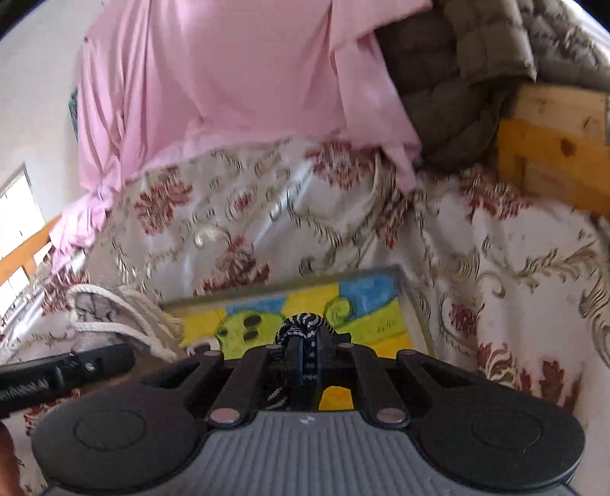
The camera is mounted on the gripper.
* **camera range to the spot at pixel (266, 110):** 728 millimeters.
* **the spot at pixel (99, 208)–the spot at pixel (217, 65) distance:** 545 millimeters.
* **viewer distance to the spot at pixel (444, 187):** 444 millimeters.
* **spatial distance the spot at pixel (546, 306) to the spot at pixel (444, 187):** 311 millimeters.
